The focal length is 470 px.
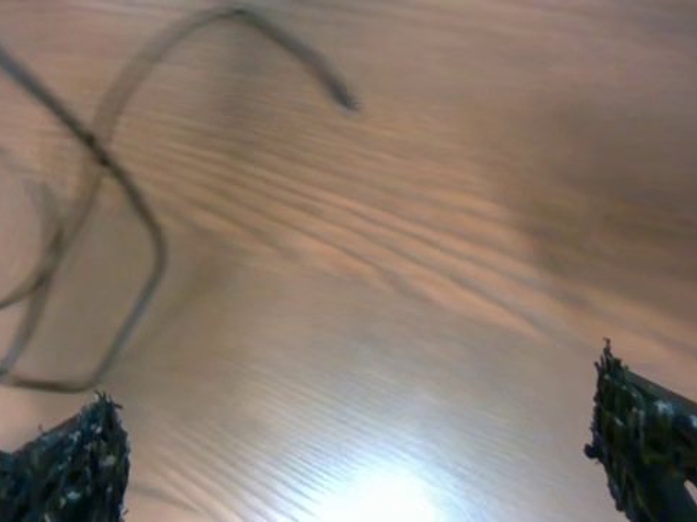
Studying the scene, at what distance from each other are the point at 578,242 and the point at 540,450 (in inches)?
4.63

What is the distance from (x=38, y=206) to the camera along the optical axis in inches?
17.48

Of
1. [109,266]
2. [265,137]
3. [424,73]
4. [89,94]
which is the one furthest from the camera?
[89,94]

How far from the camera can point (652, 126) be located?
272 millimetres

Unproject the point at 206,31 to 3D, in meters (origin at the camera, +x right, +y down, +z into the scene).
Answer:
(-0.127, -0.207, 0.418)

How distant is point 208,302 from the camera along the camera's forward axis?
0.35 meters

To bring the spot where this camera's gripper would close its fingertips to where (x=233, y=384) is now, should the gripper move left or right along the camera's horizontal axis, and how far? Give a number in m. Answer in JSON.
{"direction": "left", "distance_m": 0.079}

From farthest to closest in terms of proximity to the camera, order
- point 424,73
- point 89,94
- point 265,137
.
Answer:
point 89,94
point 265,137
point 424,73

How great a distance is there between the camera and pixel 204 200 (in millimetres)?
375

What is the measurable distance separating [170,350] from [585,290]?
28.6cm

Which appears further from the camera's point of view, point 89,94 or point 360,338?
point 89,94

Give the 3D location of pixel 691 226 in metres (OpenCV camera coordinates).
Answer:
(0.185, -0.018, 0.254)

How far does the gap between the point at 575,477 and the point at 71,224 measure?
1.428ft

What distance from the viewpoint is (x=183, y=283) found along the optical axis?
36.3 centimetres

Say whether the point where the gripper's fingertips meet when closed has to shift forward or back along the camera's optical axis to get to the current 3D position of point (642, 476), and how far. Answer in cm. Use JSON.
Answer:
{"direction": "back", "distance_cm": 2.3}

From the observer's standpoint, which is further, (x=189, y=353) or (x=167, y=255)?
(x=167, y=255)

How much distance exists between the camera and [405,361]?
11.44 inches

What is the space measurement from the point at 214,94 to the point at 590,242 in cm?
31.2

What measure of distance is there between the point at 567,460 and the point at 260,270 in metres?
0.23

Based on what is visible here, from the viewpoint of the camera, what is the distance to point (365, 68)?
0.35 m

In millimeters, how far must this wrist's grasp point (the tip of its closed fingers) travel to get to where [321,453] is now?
219

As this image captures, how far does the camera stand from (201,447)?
32.6cm

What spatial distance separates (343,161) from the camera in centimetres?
33.8

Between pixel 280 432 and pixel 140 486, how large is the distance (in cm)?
12.0

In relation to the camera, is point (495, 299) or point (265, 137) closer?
point (495, 299)

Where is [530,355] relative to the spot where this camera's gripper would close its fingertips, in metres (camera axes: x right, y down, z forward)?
(0.104, 0.019, 0.172)

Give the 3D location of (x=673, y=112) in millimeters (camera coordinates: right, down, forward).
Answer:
(186, -85, 270)
